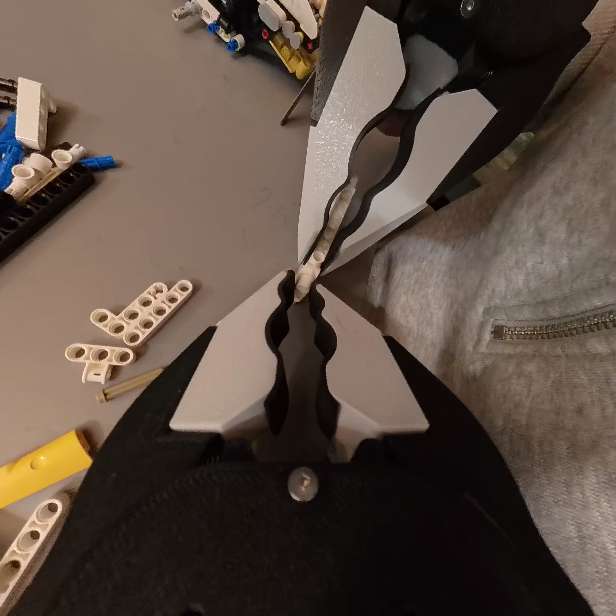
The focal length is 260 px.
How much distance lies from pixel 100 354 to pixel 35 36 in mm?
184

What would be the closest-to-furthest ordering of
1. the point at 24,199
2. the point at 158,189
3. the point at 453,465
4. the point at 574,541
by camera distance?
the point at 453,465, the point at 574,541, the point at 24,199, the point at 158,189

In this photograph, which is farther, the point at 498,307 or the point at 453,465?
the point at 498,307

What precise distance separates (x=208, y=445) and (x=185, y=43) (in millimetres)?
262

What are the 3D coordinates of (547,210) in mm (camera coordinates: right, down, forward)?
(116, -47, 125)

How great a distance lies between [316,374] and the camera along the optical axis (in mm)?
154

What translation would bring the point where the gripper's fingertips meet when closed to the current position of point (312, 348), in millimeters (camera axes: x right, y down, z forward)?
(2, 39, 5)

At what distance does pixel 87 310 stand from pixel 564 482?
0.636ft

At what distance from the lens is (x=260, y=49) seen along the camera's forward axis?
21.5 centimetres

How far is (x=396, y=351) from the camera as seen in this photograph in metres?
0.09

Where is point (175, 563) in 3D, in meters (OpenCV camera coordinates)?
(-0.021, 0.040, 0.041)

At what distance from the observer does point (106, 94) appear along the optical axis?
15.0 centimetres

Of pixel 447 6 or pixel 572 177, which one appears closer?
pixel 447 6

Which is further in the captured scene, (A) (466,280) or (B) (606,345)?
(A) (466,280)

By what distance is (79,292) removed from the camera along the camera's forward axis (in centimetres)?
11.8

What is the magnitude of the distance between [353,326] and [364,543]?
0.07 m

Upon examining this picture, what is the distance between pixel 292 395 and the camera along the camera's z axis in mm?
144

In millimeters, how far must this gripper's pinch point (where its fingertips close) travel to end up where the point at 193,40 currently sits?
203

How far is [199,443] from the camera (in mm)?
60

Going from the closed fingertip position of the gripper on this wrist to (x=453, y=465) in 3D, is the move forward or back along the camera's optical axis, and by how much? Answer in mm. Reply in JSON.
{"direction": "back", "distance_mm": 96}

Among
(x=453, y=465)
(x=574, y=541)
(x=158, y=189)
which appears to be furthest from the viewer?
(x=158, y=189)

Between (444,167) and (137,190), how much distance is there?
0.513ft

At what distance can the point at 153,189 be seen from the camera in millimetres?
146

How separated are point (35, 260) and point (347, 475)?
154 millimetres

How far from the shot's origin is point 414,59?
0.12 meters

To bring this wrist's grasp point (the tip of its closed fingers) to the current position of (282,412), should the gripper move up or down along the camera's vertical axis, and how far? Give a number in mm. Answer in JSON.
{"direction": "down", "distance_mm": 43}

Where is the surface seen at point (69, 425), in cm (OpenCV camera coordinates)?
(-9.6, 4.7, 10.4)
